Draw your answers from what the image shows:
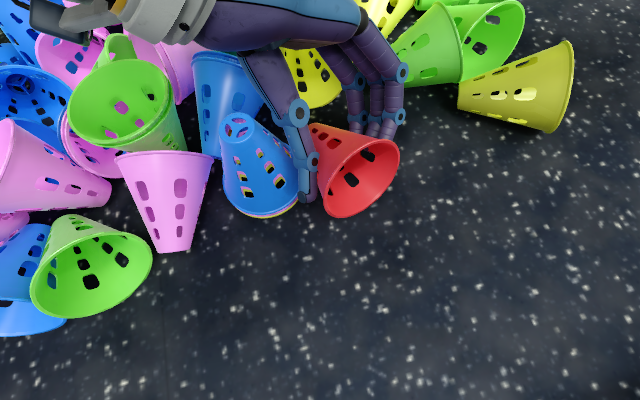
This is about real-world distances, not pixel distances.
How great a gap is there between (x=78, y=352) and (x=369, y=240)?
262 mm

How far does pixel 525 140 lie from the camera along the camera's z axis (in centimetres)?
28.5

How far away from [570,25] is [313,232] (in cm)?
37.6

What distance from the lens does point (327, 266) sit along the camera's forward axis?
254 millimetres

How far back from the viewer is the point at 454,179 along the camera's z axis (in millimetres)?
276

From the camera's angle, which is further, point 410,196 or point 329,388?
point 410,196

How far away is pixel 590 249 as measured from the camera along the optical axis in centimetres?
24.8

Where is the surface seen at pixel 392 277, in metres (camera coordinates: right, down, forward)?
(0.062, 0.066, 0.248)

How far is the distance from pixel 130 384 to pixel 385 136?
28.7cm

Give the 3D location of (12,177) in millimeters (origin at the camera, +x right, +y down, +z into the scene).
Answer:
(-215, -16, 203)

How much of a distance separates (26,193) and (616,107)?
52.9 cm

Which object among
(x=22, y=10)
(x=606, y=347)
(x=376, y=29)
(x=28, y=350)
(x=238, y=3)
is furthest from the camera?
(x=22, y=10)

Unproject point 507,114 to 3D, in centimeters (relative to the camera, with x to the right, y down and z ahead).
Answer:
(17.3, -7.9, 26.8)

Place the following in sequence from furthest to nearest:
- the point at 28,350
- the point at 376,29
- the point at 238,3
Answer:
the point at 28,350, the point at 376,29, the point at 238,3

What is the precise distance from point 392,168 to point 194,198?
17.3 centimetres

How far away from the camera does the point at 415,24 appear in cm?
27.4

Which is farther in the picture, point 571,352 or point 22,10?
point 22,10

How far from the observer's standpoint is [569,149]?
0.280 metres

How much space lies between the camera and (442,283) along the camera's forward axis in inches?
9.63

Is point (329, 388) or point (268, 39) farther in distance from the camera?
point (329, 388)

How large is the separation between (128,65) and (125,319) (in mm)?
212

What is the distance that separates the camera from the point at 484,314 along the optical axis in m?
0.235

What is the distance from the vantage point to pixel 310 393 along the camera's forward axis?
22.3 centimetres
